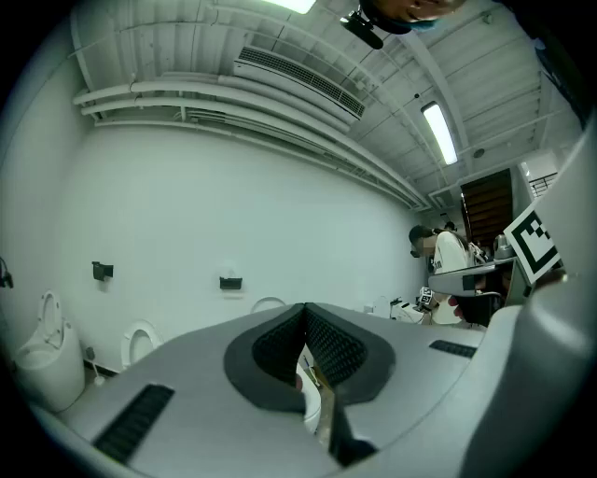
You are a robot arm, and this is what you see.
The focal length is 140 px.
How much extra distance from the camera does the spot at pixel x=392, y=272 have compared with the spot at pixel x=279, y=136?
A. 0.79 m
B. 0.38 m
A
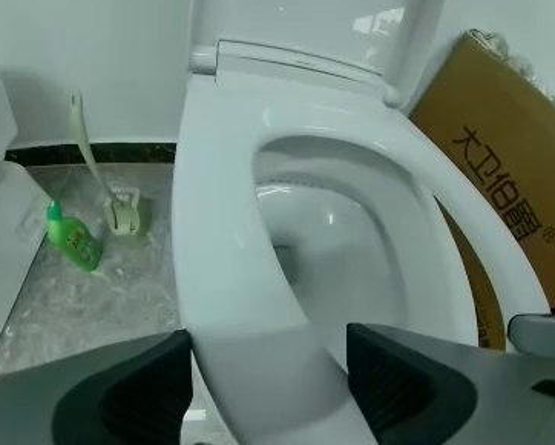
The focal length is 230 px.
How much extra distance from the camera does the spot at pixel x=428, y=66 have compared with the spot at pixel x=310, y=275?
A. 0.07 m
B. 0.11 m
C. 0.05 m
B
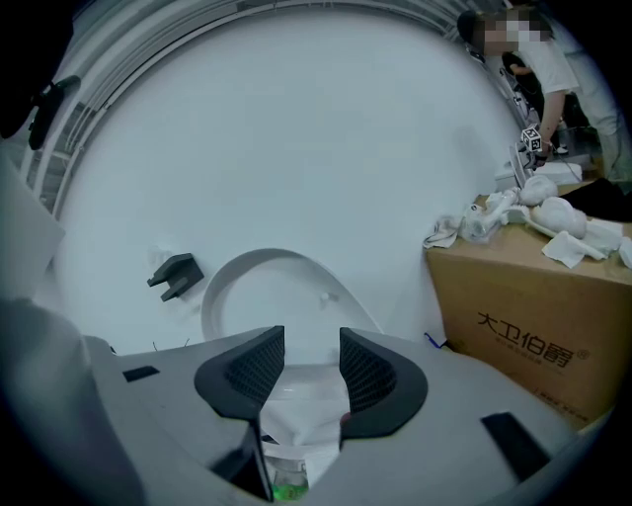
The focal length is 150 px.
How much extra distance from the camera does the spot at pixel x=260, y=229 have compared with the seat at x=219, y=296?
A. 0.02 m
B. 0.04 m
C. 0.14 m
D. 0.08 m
C
